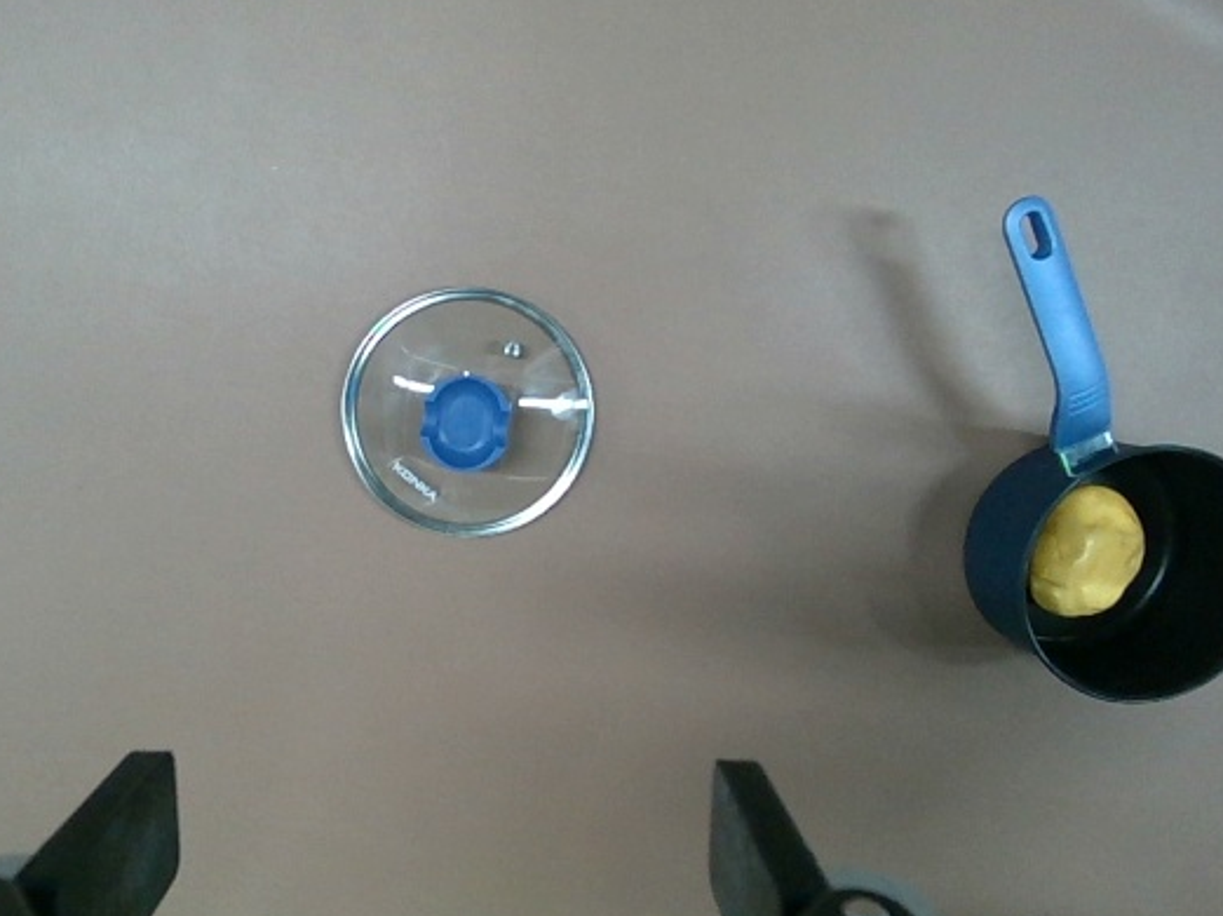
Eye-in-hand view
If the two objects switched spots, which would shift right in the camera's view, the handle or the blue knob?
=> The blue knob.
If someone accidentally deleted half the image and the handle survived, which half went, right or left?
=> Left.
